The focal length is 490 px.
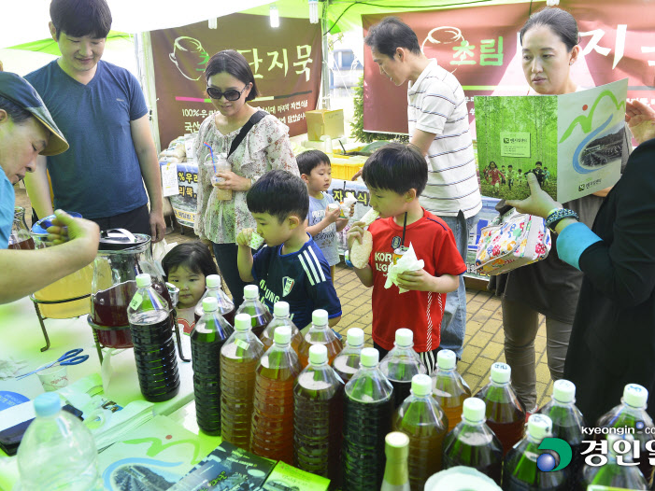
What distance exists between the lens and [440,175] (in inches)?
110

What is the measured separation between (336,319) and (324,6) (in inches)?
241

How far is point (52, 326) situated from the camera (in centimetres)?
210

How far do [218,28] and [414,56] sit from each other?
440 centimetres

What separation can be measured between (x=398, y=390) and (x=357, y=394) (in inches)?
6.4

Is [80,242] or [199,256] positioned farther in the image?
[199,256]

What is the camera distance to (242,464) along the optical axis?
1.11 metres

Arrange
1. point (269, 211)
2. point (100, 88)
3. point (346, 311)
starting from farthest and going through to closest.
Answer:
point (346, 311), point (100, 88), point (269, 211)

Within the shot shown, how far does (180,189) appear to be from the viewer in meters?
6.24

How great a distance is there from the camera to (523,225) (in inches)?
72.5

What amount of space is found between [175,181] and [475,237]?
8.86ft

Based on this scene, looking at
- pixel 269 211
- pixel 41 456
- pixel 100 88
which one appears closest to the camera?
pixel 41 456

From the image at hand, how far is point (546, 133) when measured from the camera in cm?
149

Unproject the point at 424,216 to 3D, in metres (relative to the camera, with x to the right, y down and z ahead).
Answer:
(0.44, -0.13, 2.19)

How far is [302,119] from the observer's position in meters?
7.50

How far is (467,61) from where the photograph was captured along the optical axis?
571cm

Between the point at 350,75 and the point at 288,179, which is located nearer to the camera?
the point at 288,179

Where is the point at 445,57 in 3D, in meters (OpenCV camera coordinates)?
(1.44, -2.30, 5.89)

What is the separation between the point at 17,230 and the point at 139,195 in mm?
716

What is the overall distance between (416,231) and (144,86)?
503cm

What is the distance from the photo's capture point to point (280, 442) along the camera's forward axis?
1.16 m

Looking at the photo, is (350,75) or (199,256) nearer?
(199,256)

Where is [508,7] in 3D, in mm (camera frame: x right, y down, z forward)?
(1974, -2589, 5217)
